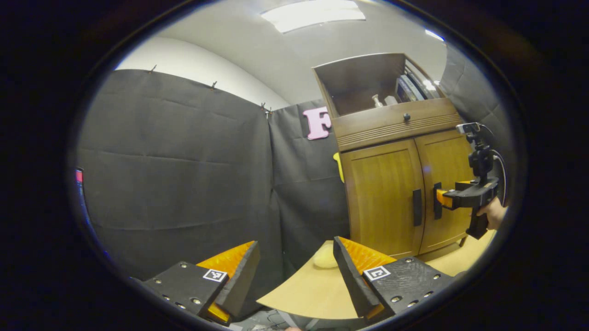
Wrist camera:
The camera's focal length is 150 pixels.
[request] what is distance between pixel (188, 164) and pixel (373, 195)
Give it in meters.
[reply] 0.743 meters
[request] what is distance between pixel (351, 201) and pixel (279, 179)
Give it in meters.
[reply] 0.573 meters
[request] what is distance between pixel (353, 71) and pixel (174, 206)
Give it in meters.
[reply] 1.002 meters
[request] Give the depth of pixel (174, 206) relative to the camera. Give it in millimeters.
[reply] 424 millimeters
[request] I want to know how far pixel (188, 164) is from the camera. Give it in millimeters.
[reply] 521 millimeters
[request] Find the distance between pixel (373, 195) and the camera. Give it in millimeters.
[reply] 445 millimeters
